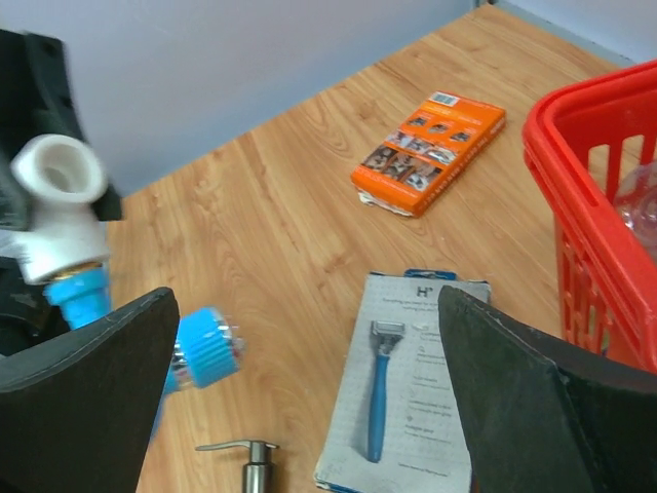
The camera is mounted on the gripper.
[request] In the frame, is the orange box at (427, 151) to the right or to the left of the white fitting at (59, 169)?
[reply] right
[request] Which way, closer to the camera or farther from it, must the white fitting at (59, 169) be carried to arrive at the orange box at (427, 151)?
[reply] farther
